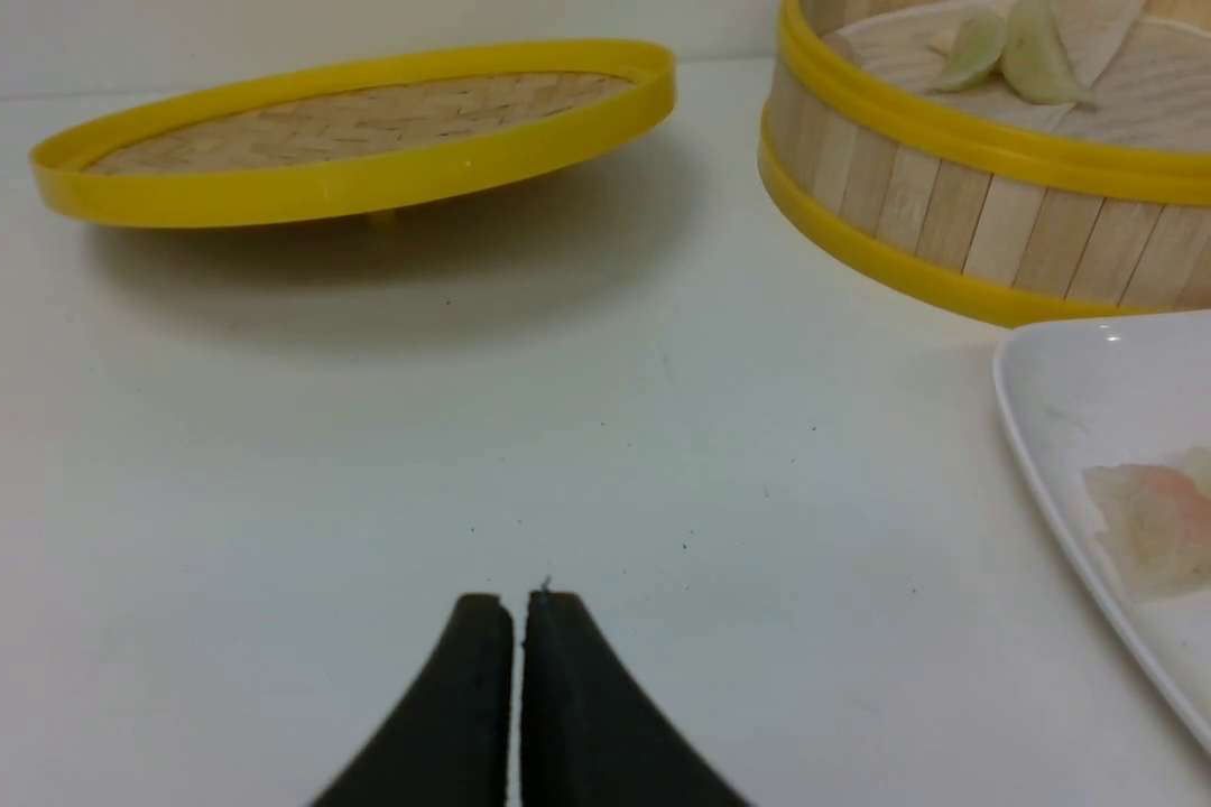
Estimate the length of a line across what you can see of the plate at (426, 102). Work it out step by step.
Real size ≈ 23.2 cm
Edge pixels: (37, 183), (674, 94)
Size in the image = √((674 - 37)² + (183 - 94)²) = 643 px
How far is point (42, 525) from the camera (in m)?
0.31
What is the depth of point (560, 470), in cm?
33.2
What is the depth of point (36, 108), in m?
0.54
